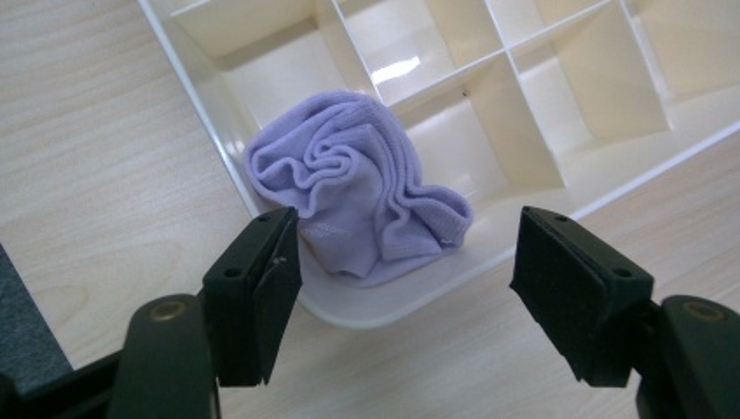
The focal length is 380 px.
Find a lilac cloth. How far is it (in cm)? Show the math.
Pixel: (330, 161)
Opposite edges: (290, 111), (420, 266)
Size in the image = sqrt((420 - 290)^2 + (266 - 111)^2) = 202 px
True size: about 7.5 cm
Distance from the camera = focal length * true size / size in the image = 380 * 7.5 / 202 = 14.1 cm
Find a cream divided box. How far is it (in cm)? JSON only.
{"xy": [554, 98], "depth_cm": 20.7}
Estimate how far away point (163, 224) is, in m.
0.184
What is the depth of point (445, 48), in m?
0.197
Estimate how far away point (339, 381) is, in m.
0.201
